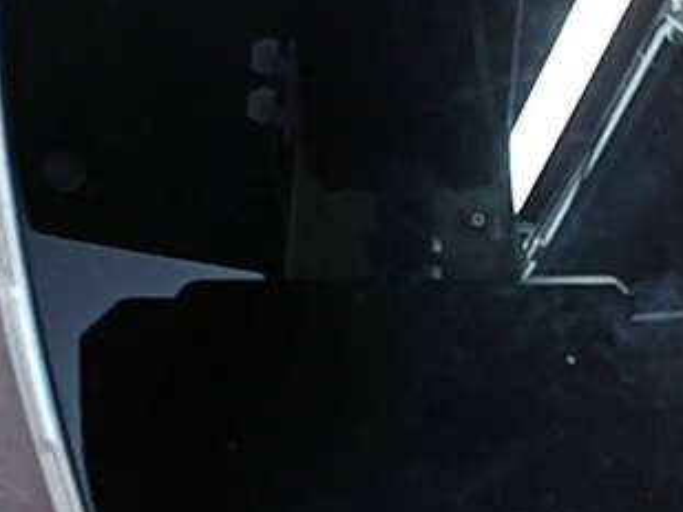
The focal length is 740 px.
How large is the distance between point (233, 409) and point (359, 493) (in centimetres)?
1.5

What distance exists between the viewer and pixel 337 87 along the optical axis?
58 mm

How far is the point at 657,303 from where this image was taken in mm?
61

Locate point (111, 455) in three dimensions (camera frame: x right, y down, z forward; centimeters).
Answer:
(-2.3, 2.0, 7.0)

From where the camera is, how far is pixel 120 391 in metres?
0.069

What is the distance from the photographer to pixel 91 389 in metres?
0.069

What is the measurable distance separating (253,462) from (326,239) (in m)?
0.024

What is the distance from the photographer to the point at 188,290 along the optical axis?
0.214ft

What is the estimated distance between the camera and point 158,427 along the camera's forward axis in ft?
0.228

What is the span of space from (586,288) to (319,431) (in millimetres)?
28

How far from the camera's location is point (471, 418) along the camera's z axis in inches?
2.60

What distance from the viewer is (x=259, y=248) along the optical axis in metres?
0.063

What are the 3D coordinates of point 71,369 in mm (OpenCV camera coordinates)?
(-26, 11, 68)

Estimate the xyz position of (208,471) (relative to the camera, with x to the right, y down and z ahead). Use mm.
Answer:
(-13, 21, 70)

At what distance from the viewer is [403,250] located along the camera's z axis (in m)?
0.062

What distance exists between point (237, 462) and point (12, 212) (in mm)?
32
